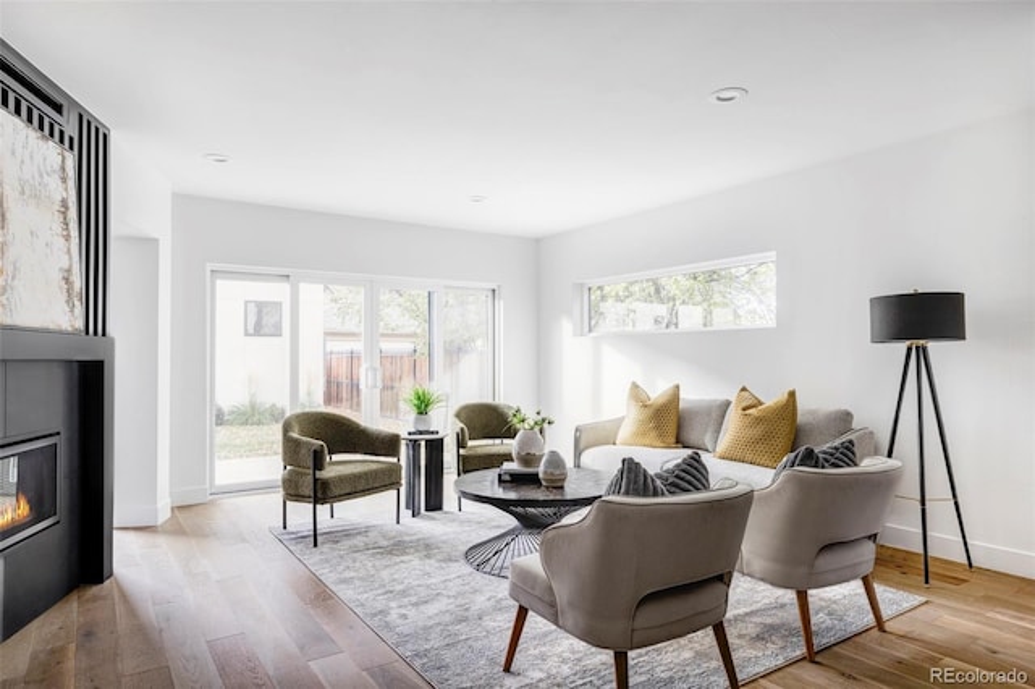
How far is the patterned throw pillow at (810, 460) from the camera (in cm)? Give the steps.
Edges: (775, 469), (856, 455)
True size ≈ 34.9 cm
Size in the image = sqrt((856 - 775)^2 + (469 - 455)^2) = 82 px
Focal length ≈ 650 px
Distance from the camera = focal length * true size / size in the image = 650 * 34.9 / 82 = 276.6 cm
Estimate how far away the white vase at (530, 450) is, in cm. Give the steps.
Edges: (528, 429), (528, 468)
True size ≈ 24.1 cm
Size in the image = 468 - 429 = 39 px
Distance from the camera = focal length * true size / size in the image = 650 * 24.1 / 39 = 401.7 cm
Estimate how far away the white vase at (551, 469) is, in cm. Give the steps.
Edges: (552, 449), (552, 488)
True size ≈ 22.2 cm
Size in the image = 488 - 449 = 39 px
Distance from the camera = focal length * true size / size in the image = 650 * 22.2 / 39 = 370.0 cm
